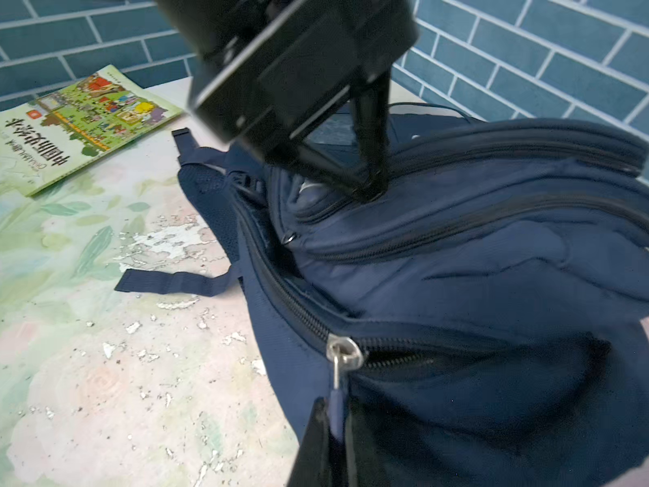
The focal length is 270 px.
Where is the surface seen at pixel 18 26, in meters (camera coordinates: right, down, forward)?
(-0.449, -0.298, 0.433)

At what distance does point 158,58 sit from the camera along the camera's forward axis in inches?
21.90

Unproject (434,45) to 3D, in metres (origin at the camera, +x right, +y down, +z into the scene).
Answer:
(0.204, -0.341, 0.513)

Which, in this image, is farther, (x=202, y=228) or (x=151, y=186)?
(x=151, y=186)

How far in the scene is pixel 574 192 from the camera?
0.408 ft

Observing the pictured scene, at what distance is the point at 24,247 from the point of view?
0.32 meters

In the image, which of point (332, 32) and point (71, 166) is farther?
point (71, 166)

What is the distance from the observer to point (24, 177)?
0.37 metres

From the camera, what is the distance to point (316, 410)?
0.274 ft

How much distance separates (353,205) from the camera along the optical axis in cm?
15.4

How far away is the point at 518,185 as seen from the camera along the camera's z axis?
0.430 ft

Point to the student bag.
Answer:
[485,274]

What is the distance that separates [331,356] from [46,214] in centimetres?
42.9

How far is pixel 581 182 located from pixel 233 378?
0.28m

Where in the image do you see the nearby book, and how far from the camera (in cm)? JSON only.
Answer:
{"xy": [76, 122], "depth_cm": 44.4}

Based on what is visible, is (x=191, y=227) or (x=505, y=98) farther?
(x=505, y=98)

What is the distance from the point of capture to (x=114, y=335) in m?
0.27

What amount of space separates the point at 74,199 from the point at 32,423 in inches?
9.62
